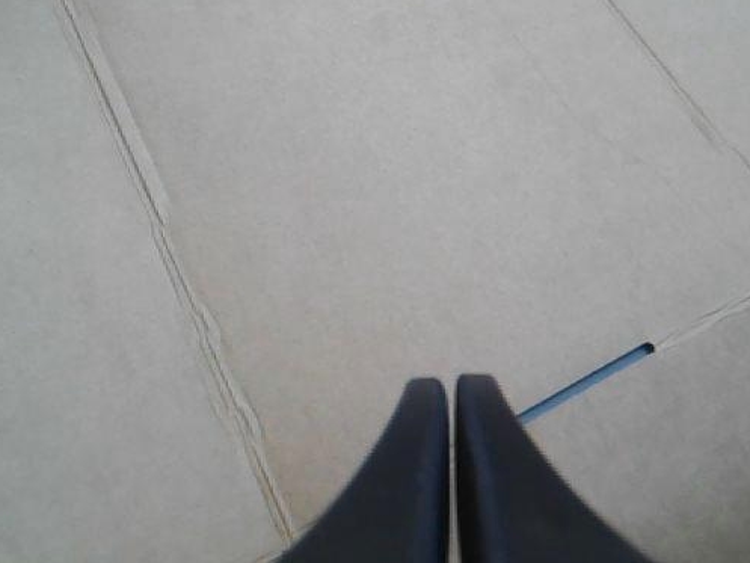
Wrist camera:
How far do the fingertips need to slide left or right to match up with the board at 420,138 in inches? left: 0.3
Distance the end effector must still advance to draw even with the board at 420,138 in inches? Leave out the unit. 6.0
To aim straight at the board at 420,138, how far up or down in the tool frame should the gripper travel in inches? up: 0.5
